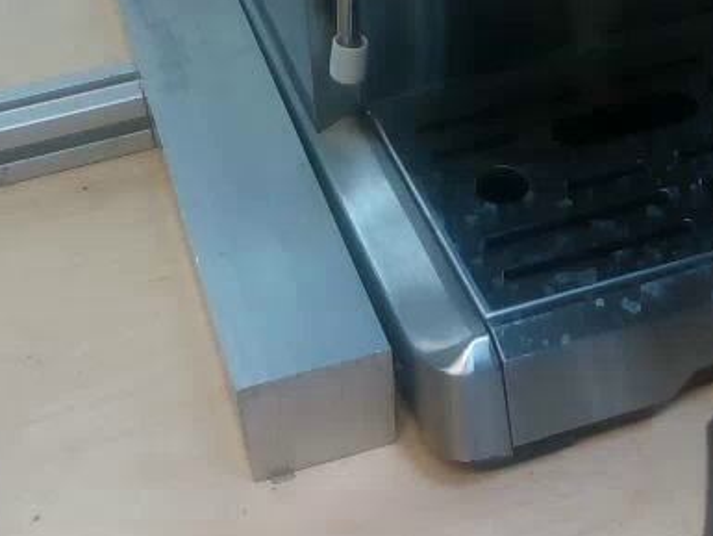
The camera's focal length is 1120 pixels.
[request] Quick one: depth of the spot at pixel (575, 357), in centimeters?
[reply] Around 35.0 cm
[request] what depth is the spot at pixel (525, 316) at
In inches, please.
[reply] Around 13.7 in
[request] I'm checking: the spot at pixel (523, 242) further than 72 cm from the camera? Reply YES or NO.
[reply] NO
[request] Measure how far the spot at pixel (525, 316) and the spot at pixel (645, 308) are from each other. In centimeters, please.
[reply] Around 3.8 cm
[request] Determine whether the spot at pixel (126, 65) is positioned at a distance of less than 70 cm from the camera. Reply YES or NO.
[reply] YES
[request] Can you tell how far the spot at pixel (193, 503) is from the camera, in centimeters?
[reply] Around 37.2 cm
